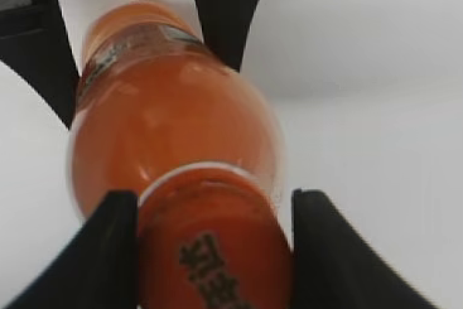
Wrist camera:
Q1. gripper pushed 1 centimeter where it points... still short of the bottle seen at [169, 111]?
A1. Yes

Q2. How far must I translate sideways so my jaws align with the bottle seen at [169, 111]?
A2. For the bottle seen at [169, 111]: 0.4 inches to the left.

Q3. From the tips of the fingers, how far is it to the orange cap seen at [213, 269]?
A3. About 0.6 inches from the orange cap seen at [213, 269].

